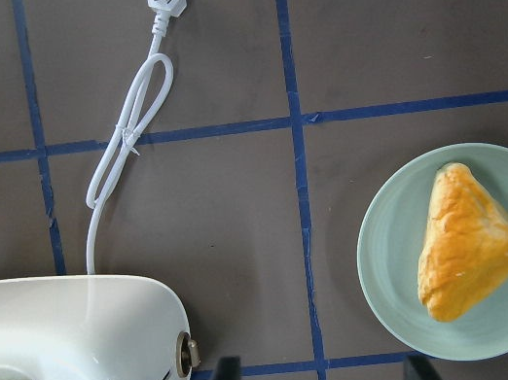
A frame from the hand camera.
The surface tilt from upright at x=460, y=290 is 65°.
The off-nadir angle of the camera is 7°.
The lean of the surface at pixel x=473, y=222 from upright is 76°.
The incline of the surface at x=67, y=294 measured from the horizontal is 89°.
